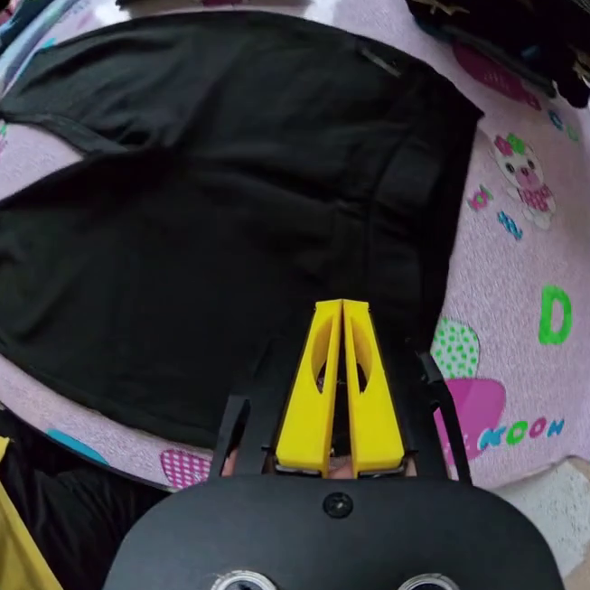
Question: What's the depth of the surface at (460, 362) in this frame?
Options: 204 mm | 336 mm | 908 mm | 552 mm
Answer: 204 mm

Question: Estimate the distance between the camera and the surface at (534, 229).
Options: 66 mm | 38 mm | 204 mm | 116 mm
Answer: 204 mm

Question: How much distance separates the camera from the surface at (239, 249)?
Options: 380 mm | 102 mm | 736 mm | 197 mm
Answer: 197 mm

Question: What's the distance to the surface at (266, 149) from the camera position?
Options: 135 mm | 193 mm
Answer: 193 mm

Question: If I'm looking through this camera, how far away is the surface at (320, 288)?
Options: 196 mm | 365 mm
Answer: 196 mm

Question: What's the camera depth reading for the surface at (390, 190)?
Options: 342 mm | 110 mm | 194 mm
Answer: 194 mm

